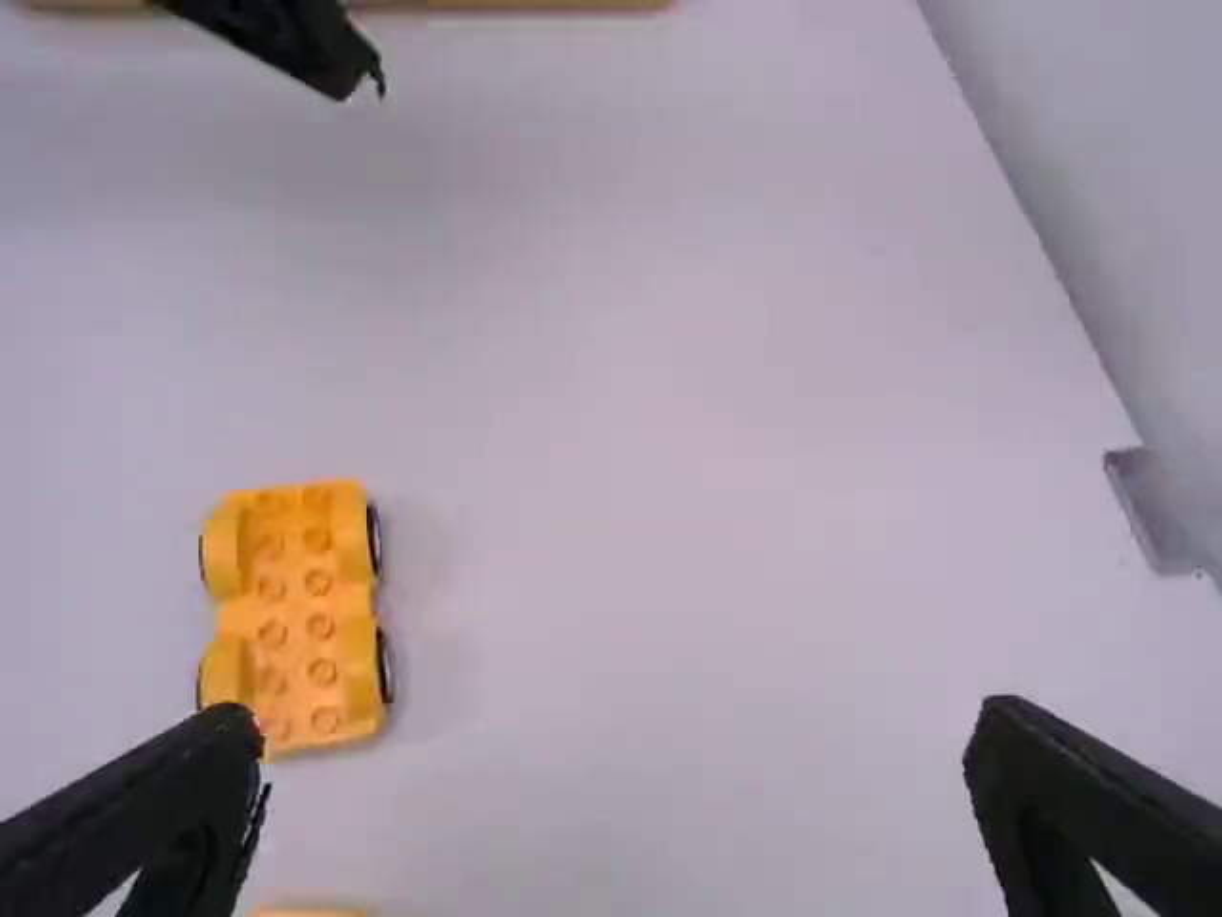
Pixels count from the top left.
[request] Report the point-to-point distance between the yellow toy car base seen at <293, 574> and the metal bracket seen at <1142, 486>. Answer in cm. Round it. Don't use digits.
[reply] forty centimetres
